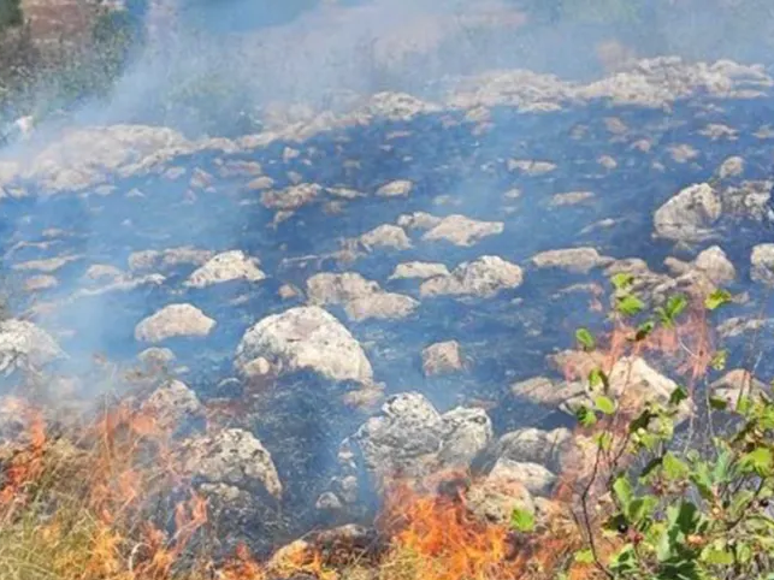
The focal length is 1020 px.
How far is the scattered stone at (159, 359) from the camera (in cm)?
878.9
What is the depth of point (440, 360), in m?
8.289
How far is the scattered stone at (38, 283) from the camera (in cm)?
1090.6
